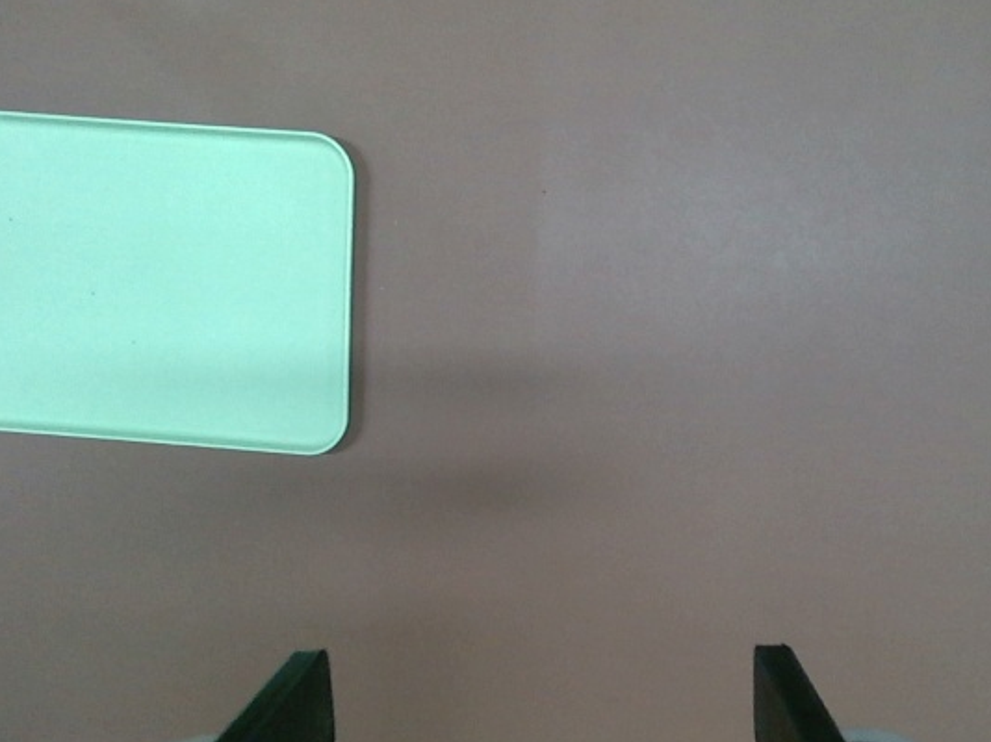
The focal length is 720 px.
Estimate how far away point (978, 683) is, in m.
0.628
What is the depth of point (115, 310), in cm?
60.4
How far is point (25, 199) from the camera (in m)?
0.592
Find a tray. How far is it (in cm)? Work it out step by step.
Position in the image: (171, 258)
Edges: (158, 442), (179, 126)
Size in the image = √((179 - 158)² + (442 - 126)²) = 317 px
Physical size ≈ 26.8 cm
Distance = focal length · physical size / size in the image = 720 · 26.8 / 317 = 60.9 cm
